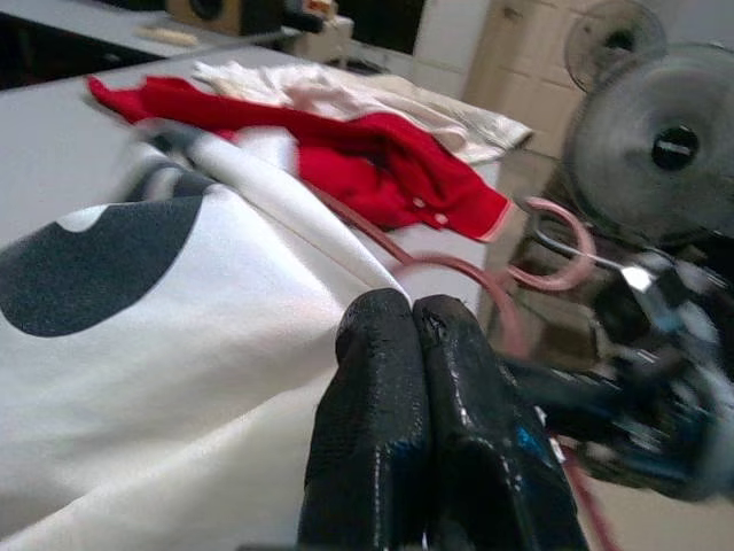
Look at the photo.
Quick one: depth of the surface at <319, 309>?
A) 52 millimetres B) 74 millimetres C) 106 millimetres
C
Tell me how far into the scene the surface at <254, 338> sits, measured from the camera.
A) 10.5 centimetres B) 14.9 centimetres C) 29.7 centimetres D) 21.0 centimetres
A
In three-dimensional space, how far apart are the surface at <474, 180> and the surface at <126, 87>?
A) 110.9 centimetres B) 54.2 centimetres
B
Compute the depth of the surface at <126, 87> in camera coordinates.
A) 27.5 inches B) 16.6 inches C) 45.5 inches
A
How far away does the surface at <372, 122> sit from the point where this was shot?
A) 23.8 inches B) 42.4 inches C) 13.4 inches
A
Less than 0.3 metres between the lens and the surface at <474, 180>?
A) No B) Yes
A
